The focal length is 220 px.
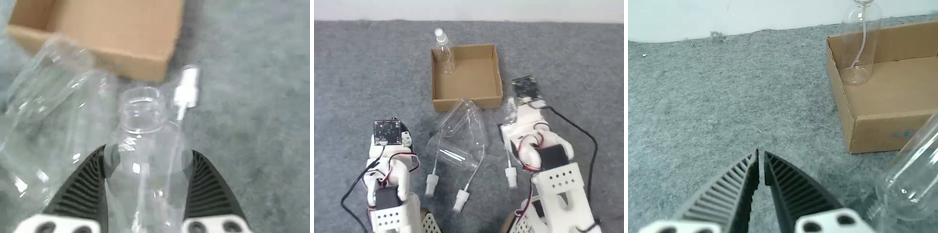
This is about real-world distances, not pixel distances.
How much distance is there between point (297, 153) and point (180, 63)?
0.159 metres

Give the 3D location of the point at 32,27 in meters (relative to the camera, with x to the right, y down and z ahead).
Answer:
(-0.150, -0.105, 0.259)

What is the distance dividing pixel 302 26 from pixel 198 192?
28.0 cm

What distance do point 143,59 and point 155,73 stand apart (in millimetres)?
31

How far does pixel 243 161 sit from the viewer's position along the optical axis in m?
0.228

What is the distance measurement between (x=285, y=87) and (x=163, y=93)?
0.137 m

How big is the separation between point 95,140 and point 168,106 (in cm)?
8.9

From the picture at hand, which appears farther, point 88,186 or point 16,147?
point 16,147

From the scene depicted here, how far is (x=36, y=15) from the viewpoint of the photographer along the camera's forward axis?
10.31 inches

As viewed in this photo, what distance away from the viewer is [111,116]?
245 millimetres

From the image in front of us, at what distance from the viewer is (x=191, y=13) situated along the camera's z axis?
0.277 m

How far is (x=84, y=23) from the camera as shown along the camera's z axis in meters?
0.292

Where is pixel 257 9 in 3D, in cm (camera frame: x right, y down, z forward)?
(12.4, -13.6, 28.0)

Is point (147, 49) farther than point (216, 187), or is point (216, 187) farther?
point (147, 49)

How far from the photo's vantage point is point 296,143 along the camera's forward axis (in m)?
0.231

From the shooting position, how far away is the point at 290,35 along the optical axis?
10.57 inches

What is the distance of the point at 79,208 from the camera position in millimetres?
86

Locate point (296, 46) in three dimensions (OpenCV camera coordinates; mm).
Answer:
(165, -85, 264)

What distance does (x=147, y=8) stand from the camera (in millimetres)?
296

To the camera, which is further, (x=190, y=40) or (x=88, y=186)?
(x=190, y=40)

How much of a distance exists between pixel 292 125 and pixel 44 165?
0.888 feet
